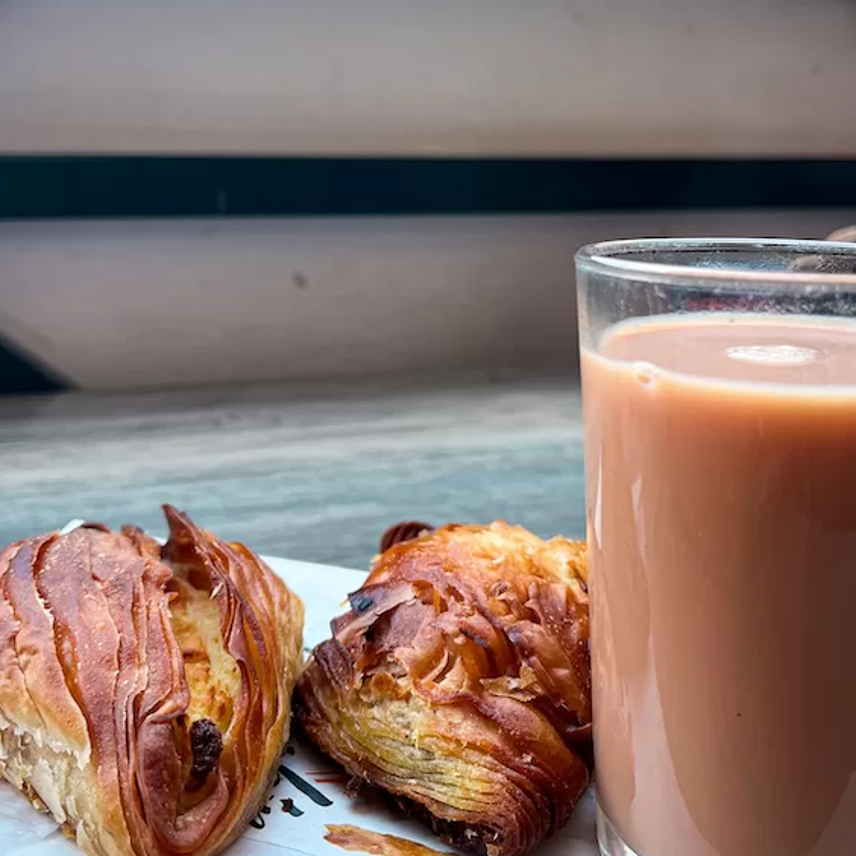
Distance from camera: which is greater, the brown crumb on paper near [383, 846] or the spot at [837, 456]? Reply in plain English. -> That would be the brown crumb on paper near [383, 846].
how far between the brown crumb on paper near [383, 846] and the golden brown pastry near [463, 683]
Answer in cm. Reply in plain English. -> Roughly 3.7 cm.
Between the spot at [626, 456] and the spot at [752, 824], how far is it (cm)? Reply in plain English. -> ~7.3 cm
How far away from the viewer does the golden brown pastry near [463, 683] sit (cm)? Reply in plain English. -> 31.9 cm, roughly.
